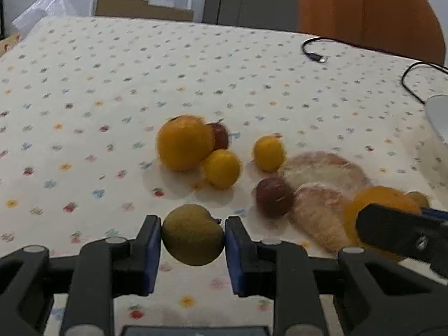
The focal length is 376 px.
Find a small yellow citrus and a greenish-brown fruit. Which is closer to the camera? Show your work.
Small yellow citrus: pixel (222, 168), depth ≈ 23.9 cm
Greenish-brown fruit: pixel (193, 233), depth ≈ 13.5 cm
Depths: 13.5 < 23.9
Answer: greenish-brown fruit
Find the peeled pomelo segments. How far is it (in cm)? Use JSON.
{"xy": [325, 191], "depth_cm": 22.9}
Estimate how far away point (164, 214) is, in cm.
22.2
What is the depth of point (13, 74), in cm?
34.3
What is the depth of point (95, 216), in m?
0.213
